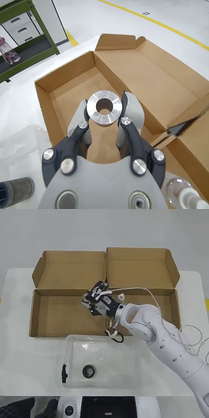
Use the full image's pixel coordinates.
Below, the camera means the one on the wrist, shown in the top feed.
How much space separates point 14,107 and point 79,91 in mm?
256

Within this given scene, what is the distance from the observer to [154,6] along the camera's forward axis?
1.87 meters

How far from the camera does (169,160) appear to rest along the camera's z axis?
21.0 centimetres

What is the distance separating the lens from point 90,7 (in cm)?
221.8

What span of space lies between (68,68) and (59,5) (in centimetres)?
390.1

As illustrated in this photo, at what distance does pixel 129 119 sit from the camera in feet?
0.30

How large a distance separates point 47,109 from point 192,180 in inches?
15.33

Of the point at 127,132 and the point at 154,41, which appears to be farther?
the point at 154,41

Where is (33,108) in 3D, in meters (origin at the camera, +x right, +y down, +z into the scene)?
(-0.255, 0.012, 0.341)

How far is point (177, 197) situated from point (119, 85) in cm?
23.7

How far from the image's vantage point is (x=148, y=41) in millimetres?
380

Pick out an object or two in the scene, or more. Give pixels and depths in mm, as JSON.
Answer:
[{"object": "pink bottle", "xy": [6, 51], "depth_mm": 761}, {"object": "dark green shelf", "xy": [33, 45], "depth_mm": 890}]

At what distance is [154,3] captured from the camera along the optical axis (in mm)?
1940

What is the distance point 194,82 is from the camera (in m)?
0.28

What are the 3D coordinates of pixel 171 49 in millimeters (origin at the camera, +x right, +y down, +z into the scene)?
(888, -736, 1176)

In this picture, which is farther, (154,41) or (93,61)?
(154,41)

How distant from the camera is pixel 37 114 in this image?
1.071 ft

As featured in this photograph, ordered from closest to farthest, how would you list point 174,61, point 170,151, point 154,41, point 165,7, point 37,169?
point 170,151 < point 37,169 < point 174,61 < point 154,41 < point 165,7
